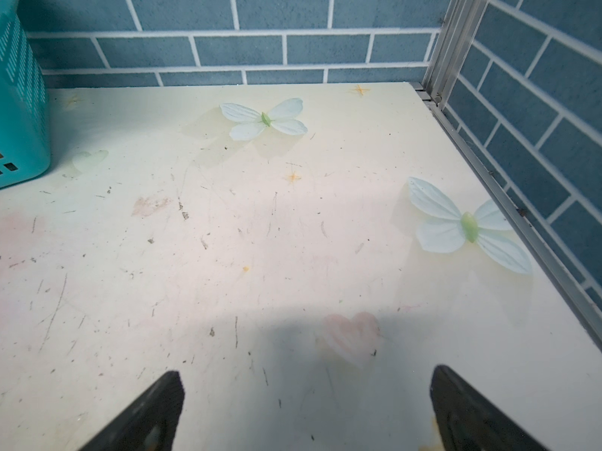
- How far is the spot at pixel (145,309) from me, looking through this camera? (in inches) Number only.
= 6.6
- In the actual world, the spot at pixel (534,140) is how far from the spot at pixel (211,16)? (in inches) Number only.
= 16.1
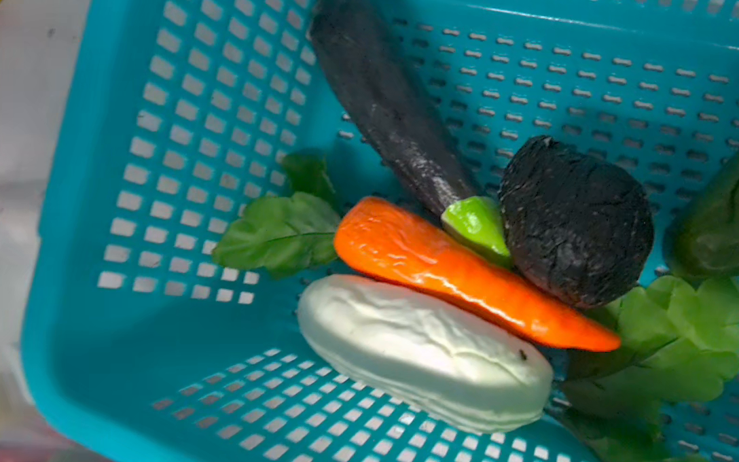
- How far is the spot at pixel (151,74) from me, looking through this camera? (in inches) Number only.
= 8.5
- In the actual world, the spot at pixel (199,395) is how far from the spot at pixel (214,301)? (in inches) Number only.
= 2.3
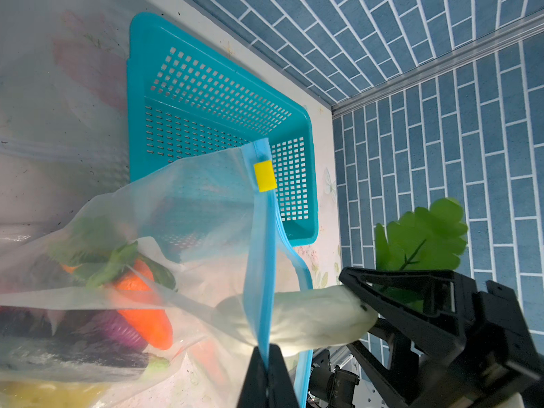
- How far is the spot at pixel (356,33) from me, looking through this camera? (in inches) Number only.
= 22.4
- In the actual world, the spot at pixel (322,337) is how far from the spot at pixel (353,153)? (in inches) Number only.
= 31.2
